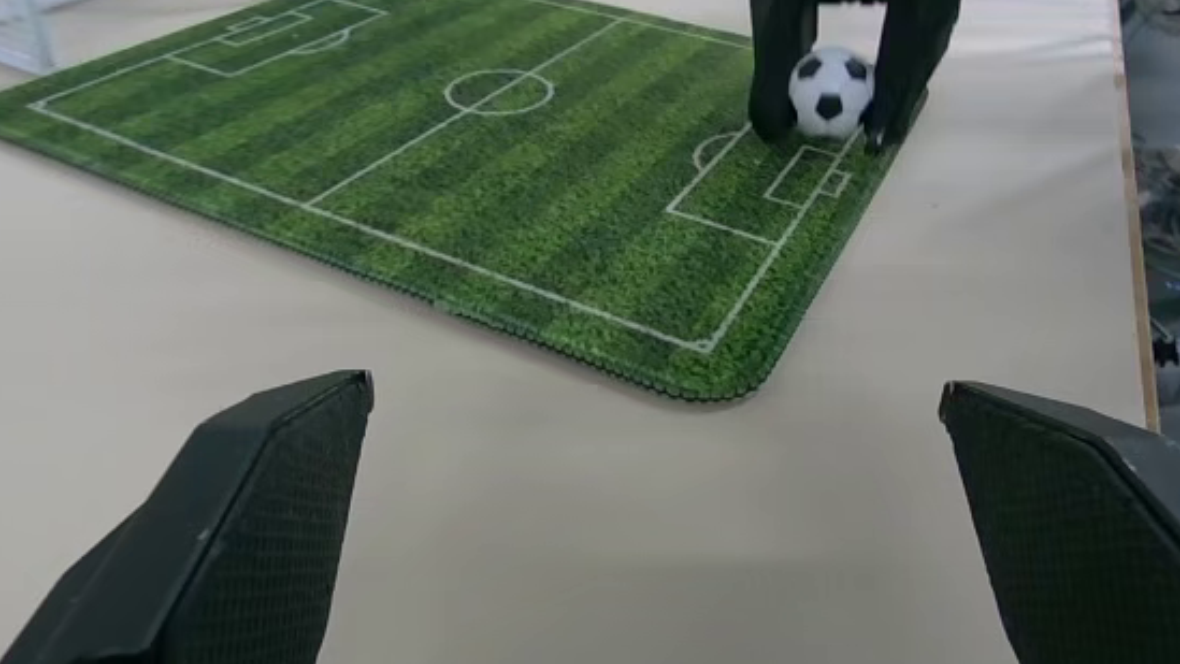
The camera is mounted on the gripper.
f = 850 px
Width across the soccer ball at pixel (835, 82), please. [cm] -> 2.2 cm
